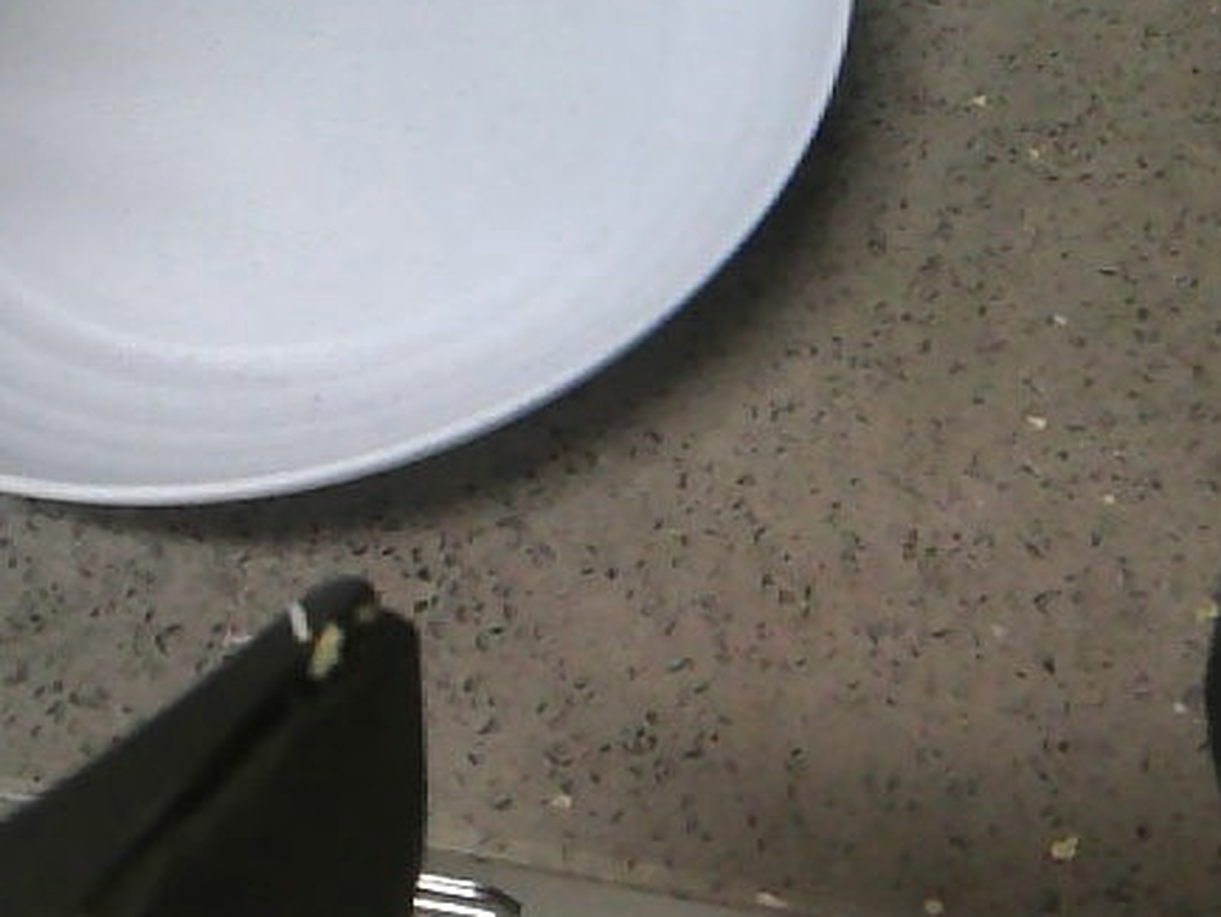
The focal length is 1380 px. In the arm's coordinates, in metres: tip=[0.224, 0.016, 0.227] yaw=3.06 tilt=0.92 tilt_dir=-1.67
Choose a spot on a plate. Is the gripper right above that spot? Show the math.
Plate: pixel (372, 4)
Where the gripper would land: (806, 895)
Gap right in the image: about -0.089 m
Gap up in the image: about 0.177 m
Image right, in the arm's axes = (cos(yaw), sin(yaw)) = (cos(3.06), sin(3.06)) = (-0.997, 0.082)
Image up, in the arm's axes = (-sin(yaw), cos(yaw)) = (-0.082, -0.997)
Move = gap right * image right + gap up * image up = -0.089 * (-0.997, 0.082) + 0.177 * (-0.082, -0.997) = (0.074, -0.184) m
Target = tip + move = (0.224, 0.016) + (0.074, -0.184) = (0.298, -0.168) m
Distance to move = sqrt(0.074^2 + (-0.184)^2) = 0.198 m
Lined up (within 0.02 m)? 0.198 >= 0.02, so no
